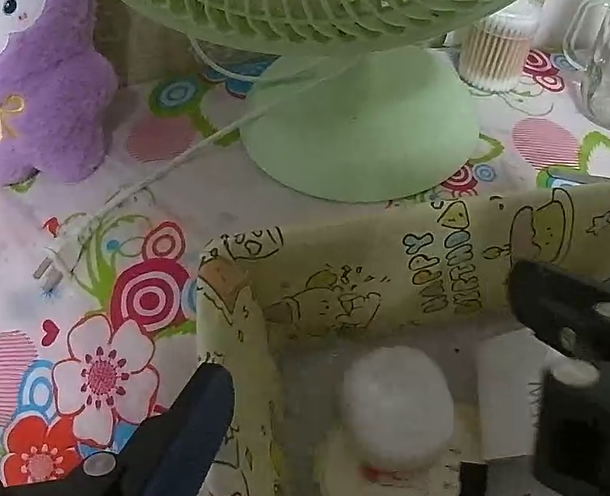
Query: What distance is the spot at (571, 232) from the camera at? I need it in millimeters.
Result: Somewhere near 171 mm.
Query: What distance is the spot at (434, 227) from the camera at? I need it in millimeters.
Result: Somewhere near 161 mm.
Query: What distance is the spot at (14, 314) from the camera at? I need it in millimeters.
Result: Somewhere near 258 mm.
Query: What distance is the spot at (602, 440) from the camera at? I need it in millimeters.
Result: Somewhere near 52 mm.
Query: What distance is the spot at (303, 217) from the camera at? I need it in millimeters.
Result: Somewhere near 285 mm.
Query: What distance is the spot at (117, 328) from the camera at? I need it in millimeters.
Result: Somewhere near 250 mm.
